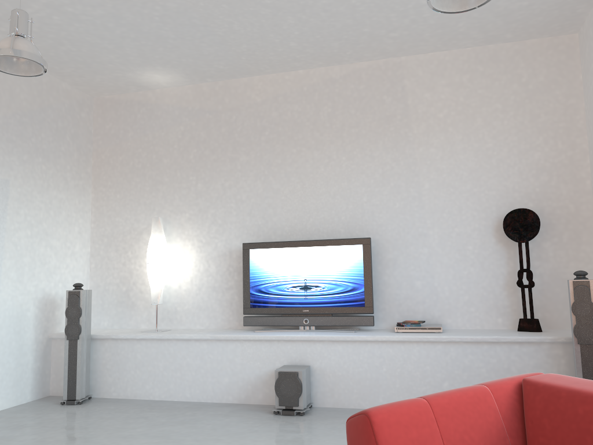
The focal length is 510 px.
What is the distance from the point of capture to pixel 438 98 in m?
5.32

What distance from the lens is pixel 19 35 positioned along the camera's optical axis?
3.63m

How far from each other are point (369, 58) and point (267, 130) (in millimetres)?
1344

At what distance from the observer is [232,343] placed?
197 inches

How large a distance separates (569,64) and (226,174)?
3710 millimetres

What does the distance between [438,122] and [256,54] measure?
2.01 metres

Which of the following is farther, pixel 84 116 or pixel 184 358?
pixel 84 116

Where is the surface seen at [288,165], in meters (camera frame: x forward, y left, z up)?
(5.68, 0.09, 0.63)

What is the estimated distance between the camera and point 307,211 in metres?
5.56

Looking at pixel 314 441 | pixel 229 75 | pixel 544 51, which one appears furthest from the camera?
pixel 229 75

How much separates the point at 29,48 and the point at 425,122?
144 inches

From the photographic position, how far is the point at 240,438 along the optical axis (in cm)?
381

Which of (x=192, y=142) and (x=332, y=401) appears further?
(x=192, y=142)

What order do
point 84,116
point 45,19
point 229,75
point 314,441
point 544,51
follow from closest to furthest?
point 314,441 → point 45,19 → point 544,51 → point 229,75 → point 84,116

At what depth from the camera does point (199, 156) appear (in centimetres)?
598

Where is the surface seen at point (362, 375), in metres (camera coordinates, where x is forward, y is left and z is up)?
(4.64, -0.60, -1.38)

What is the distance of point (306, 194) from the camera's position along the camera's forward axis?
18.3 feet

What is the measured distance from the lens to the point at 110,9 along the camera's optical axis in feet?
14.5

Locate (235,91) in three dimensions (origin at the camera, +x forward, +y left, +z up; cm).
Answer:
(594, 71, 151)

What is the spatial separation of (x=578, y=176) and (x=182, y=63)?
4163mm

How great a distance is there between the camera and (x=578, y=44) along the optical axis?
5.02 metres

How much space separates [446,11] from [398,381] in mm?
3055
